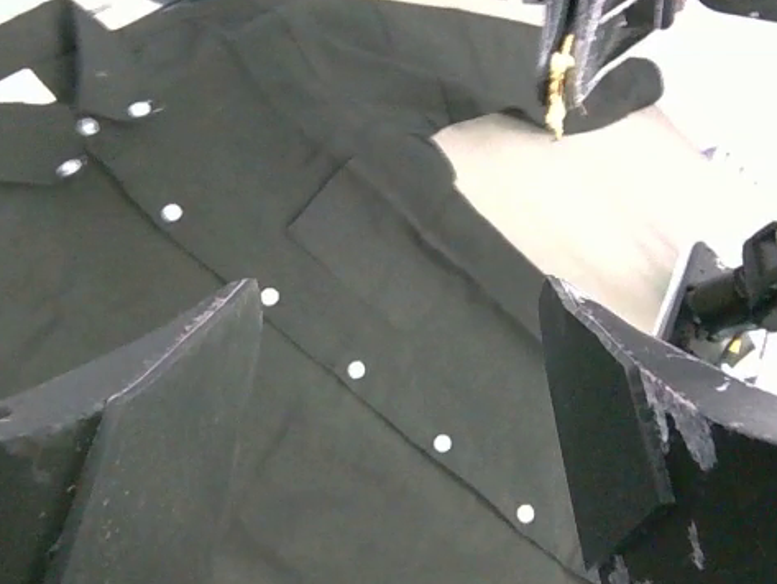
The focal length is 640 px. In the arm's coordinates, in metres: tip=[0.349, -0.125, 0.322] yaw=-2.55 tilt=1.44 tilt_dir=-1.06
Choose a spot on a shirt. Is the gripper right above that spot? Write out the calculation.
Shirt: at (217, 142)
Going straight down, the gripper lands at: (157, 479)
Offset right in the picture ~ -0.002 m
Offset up in the picture ~ 0.242 m
Picture right, in the arm's axes = (cos(yaw), sin(yaw)) = (cos(-2.55), sin(-2.55)) = (-0.830, -0.558)
Picture up, in the arm's axes = (-sin(yaw), cos(yaw)) = (0.558, -0.830)
Move = offset right * picture right + offset up * picture up = -0.002 * (-0.830, -0.558) + 0.242 * (0.558, -0.830) = (0.137, -0.200) m
Target = tip + move = (0.349, -0.125) + (0.137, -0.200) = (0.486, -0.325) m
Length of the move = sqrt(0.137**2 + (-0.200)**2) = 0.242 m
Lined up (within 0.02 m)? 0.242 >= 0.02, so no
